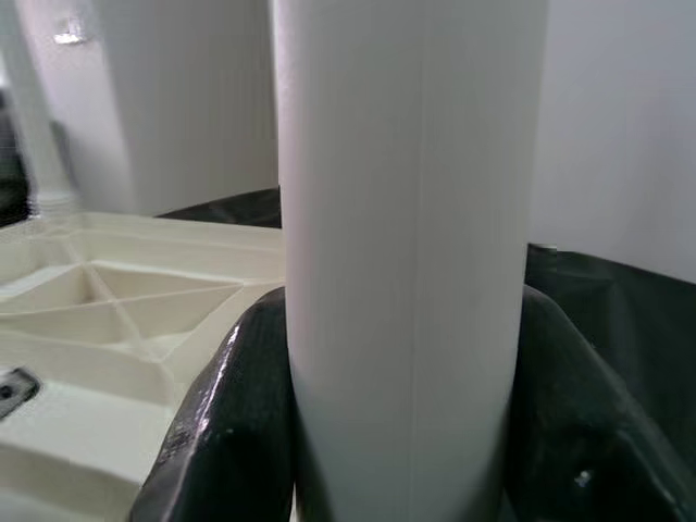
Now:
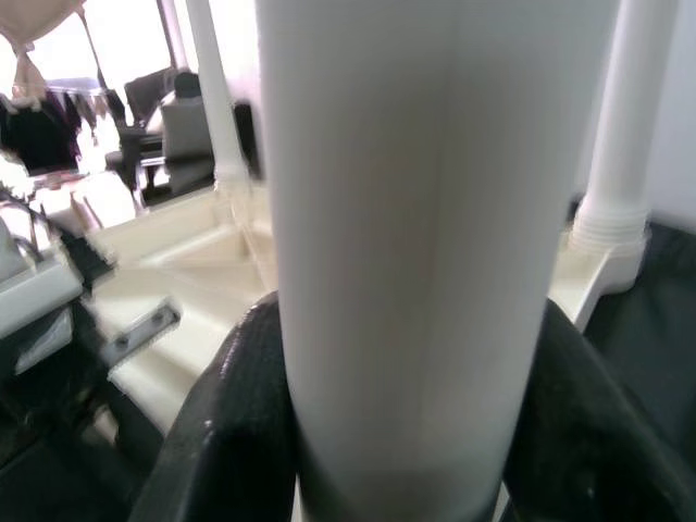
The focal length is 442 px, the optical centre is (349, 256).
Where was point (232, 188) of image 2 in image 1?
[59, 218]
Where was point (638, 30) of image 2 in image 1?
hidden
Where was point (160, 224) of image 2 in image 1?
out of view
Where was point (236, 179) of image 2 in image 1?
[65, 207]
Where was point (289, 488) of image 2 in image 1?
on the gripper
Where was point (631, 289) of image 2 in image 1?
hidden
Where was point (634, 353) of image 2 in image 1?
hidden
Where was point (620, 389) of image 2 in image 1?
on the gripper
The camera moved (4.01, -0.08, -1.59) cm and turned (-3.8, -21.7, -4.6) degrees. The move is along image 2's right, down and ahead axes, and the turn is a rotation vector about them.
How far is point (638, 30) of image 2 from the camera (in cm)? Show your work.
Same point in image 1: hidden, so can't triangulate
Depth by eye ≈ 27.3 cm
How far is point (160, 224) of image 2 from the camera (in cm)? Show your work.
Same point in image 1: out of view, so can't triangulate
Depth by eye ≈ 51.2 cm
